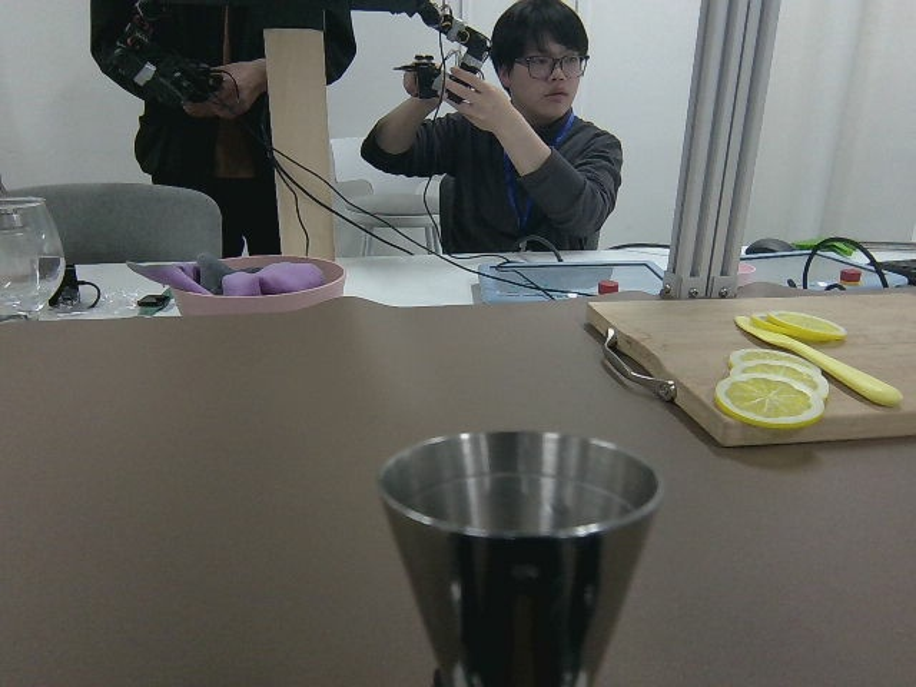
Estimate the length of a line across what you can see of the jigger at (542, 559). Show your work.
True size: about 5.9 cm
Endpoints: (402, 559), (637, 559)
Size in the image = 637 - 402 = 235 px
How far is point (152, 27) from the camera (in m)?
1.173
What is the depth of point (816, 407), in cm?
37.7
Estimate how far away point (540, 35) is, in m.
1.370
